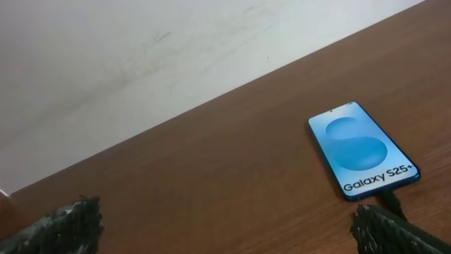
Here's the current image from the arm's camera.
Relative to the jaws, the side-to-side position of the phone is fifteen centimetres right.
The fingertips would draw even with the phone after a forward move of seventeen centimetres.
